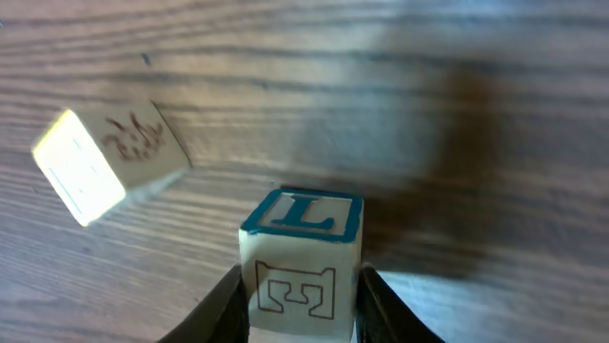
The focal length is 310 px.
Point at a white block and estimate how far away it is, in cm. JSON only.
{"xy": [110, 156], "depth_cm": 9.2}
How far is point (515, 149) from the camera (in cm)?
8.0
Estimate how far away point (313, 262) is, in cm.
7.5
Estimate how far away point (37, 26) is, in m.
0.13
